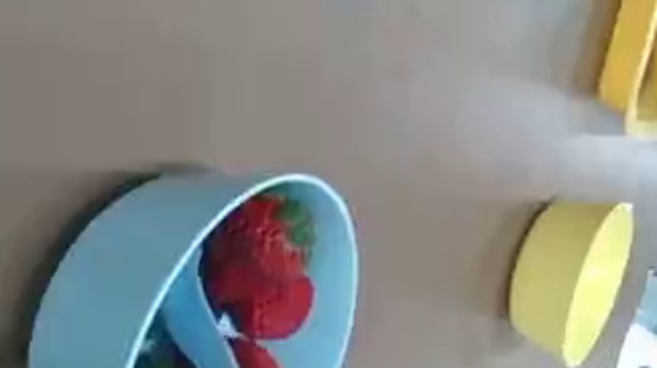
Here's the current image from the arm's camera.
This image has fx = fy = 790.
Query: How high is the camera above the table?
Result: 177 mm.
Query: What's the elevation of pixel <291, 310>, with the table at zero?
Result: 40 mm.
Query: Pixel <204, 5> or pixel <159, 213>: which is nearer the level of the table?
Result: Pixel <204, 5>.
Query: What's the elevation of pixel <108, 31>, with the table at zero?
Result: 0 mm.
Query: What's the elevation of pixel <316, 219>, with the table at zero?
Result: 41 mm.
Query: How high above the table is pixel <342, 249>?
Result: 45 mm.
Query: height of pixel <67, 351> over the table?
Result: 30 mm.
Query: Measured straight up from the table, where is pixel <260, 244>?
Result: 35 mm.
